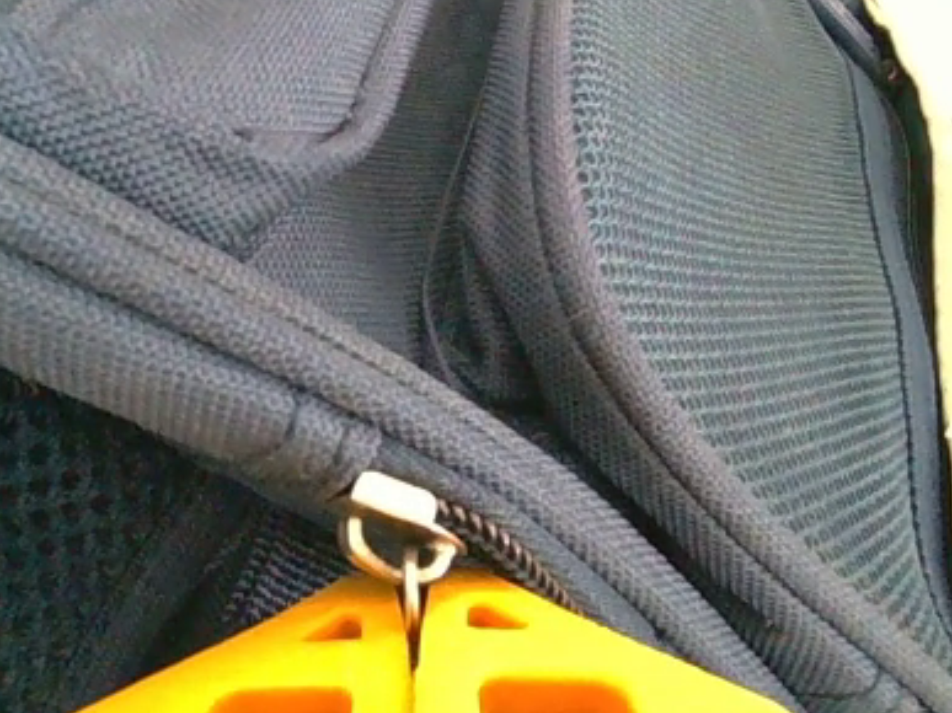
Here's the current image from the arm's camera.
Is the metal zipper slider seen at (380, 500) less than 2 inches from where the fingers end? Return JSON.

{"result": true}

